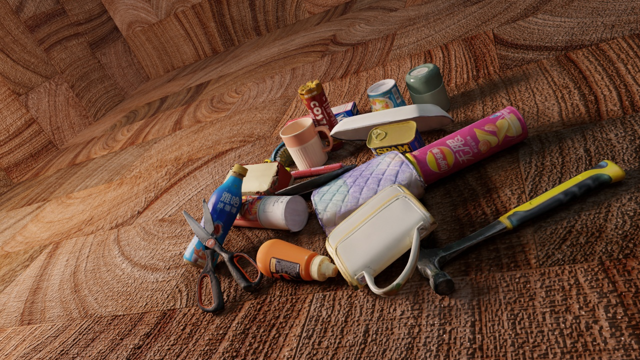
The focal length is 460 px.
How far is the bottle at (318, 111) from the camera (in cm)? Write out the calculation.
Edges: (306, 82), (339, 148)
Real size ≈ 17.8 cm
Size in pixels = √((339 - 306)² + (148 - 82)²) = 74 px
Distance = focal length · real size / size in pixels = 460 · 17.8 / 74 = 110.6 cm
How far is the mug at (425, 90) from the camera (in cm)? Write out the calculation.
Edges: (431, 63), (446, 111)
Real size ≈ 12.0 cm
Size in pixels = √((446 - 431)² + (111 - 63)²) = 50 px
Distance = focal length · real size / size in pixels = 460 · 12.0 / 50 = 110.4 cm
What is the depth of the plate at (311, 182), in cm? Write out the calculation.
Edges: (276, 195), (356, 166)
Real size ≈ 17.6 cm
Size in pixels = √((356 - 276)² + (195 - 166)²) = 85 px
Distance = focal length · real size / size in pixels = 460 · 17.6 / 85 = 95.2 cm
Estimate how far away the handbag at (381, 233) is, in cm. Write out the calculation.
Edges: (345, 279), (427, 210)
Real size ≈ 16.2 cm
Size in pixels = √((427 - 345)² + (279 - 210)²) = 107 px
Distance = focal length · real size / size in pixels = 460 · 16.2 / 107 = 69.6 cm
